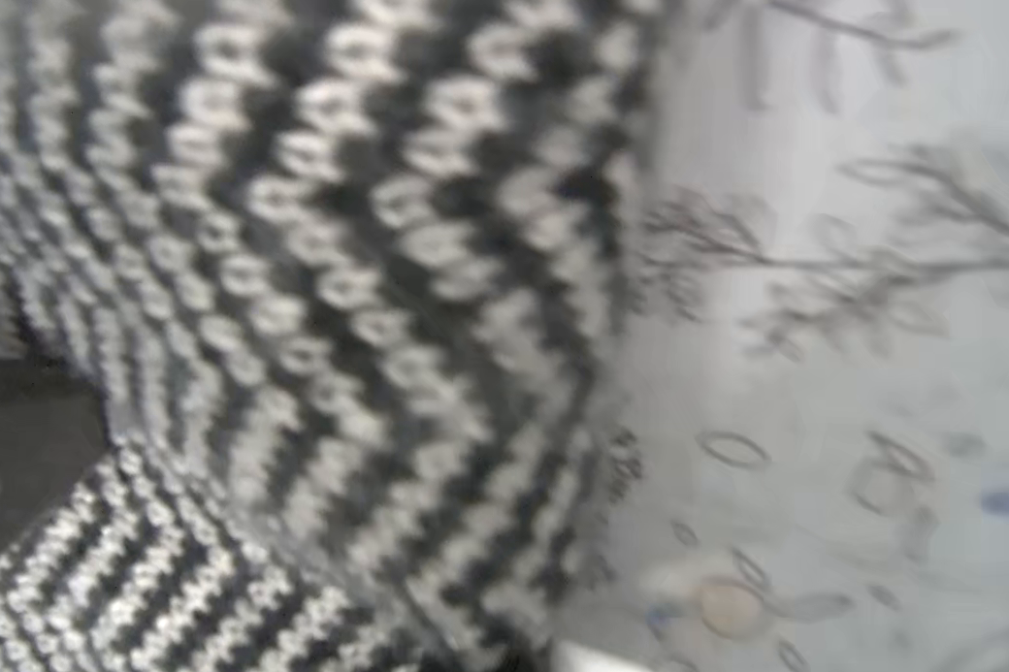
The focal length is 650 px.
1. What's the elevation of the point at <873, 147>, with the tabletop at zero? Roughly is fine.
~0 cm
